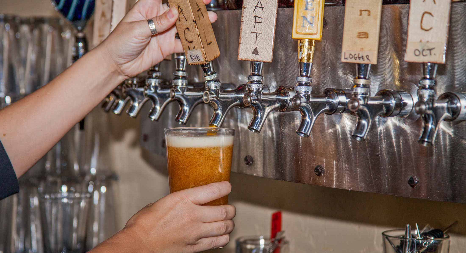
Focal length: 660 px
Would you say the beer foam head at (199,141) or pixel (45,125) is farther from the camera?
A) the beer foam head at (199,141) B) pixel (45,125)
B
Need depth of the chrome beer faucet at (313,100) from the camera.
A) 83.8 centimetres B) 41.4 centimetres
A
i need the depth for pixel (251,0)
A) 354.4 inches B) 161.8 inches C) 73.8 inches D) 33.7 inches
D
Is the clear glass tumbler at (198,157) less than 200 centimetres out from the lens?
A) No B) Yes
B
